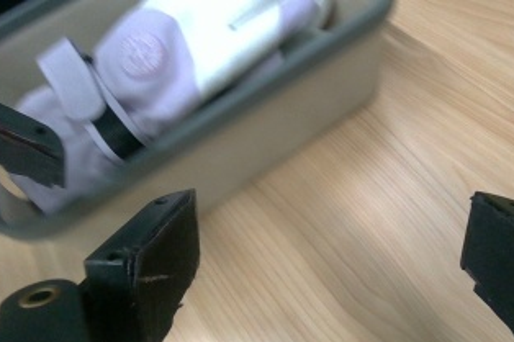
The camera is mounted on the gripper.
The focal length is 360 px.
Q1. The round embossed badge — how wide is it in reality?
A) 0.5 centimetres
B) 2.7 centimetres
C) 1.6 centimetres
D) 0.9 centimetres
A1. B)

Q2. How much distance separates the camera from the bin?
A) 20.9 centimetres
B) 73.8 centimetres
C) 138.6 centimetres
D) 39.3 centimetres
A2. A)

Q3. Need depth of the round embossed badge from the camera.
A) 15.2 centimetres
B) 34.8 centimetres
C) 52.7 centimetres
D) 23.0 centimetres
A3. D)

